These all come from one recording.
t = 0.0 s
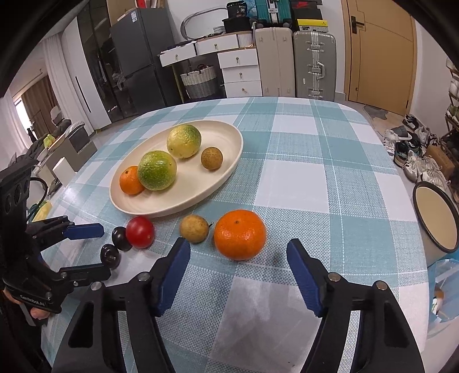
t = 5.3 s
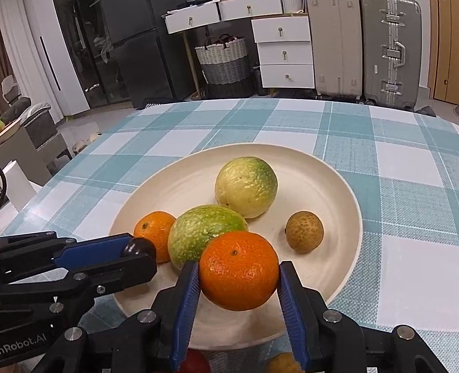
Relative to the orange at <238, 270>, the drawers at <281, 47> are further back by 131.6 centimeters.
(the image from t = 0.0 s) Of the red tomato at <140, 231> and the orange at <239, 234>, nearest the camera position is the orange.
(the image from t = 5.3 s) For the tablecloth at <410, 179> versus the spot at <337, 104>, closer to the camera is the tablecloth at <410, 179>.
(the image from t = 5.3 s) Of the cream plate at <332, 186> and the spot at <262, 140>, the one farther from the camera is the spot at <262, 140>.
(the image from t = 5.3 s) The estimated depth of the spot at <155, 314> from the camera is 7.6 centimeters.
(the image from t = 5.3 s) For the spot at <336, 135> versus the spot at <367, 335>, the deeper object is the spot at <336, 135>.
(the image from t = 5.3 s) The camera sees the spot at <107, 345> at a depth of 6.4 centimeters.
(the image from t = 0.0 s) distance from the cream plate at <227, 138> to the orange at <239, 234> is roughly 18.5 centimeters
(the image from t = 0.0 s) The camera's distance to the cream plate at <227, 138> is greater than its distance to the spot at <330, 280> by 19.7 centimeters.
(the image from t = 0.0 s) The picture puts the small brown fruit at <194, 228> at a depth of 15.5 centimeters.
